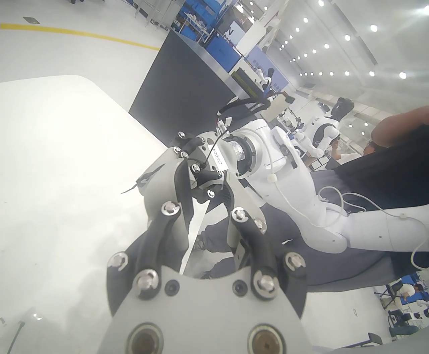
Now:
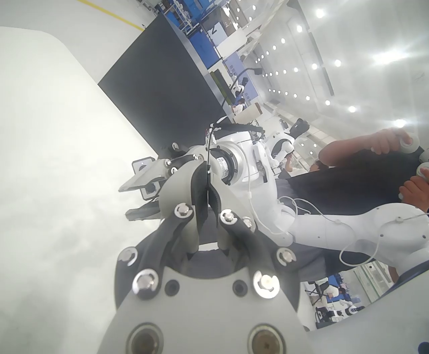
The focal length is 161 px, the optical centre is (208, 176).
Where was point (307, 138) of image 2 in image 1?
[355, 118]
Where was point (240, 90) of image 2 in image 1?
[267, 82]
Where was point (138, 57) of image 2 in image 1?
[157, 77]
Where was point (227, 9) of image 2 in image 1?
[240, 6]
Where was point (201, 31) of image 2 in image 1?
[218, 35]
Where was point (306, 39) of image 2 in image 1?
[331, 12]
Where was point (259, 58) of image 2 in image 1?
[283, 44]
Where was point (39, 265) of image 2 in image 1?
[83, 282]
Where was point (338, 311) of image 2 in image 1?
[415, 313]
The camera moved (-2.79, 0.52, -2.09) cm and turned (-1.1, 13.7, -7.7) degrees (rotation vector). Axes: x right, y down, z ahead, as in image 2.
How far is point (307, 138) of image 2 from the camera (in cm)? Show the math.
In image 1: (355, 118)
Lens distortion: too large to triangulate
Estimated depth ≈ 582.4 cm
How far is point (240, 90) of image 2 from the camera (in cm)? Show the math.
In image 1: (267, 82)
Lens distortion: small
Without the rotation = (267, 82) rotated by (1.1, -13.7, 7.7) degrees = (238, 90)
Parallax in x = 238 - 240 = -2 px, too small to triangulate
Estimated depth ≈ 447.1 cm
